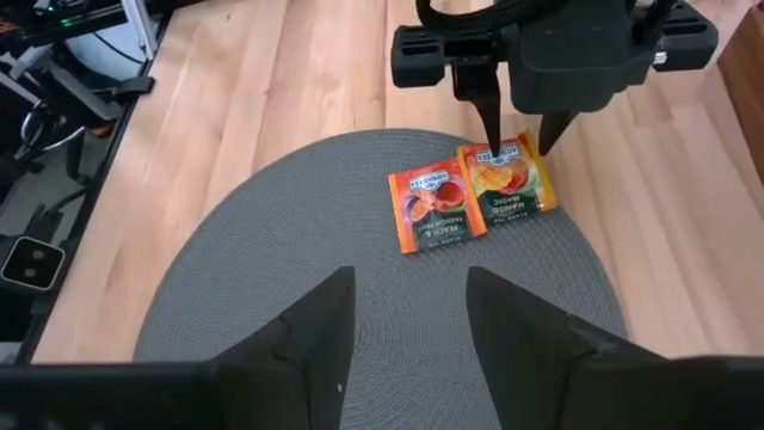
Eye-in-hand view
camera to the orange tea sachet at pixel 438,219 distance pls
30.2 cm
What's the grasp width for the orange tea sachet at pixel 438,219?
6.3 cm
